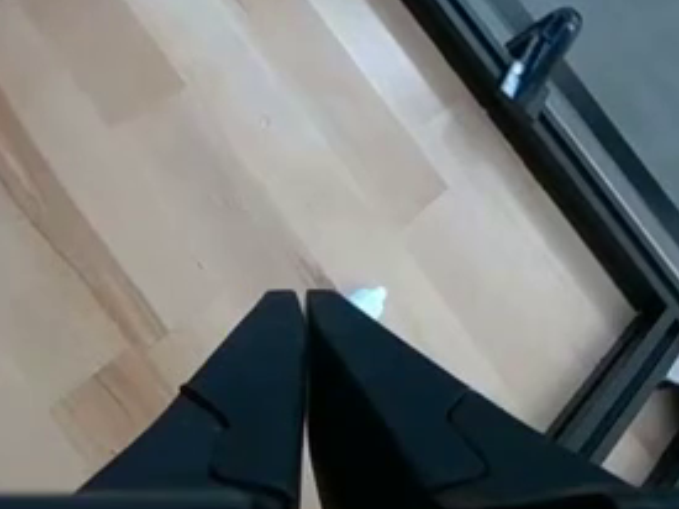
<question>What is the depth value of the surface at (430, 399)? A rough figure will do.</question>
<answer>~8 cm</answer>
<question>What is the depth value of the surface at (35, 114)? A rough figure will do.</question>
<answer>~32 cm</answer>
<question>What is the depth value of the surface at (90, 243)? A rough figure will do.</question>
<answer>~31 cm</answer>
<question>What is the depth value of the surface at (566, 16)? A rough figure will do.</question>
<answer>~43 cm</answer>
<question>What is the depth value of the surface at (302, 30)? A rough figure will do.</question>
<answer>~39 cm</answer>
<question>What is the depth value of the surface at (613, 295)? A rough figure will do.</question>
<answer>~44 cm</answer>
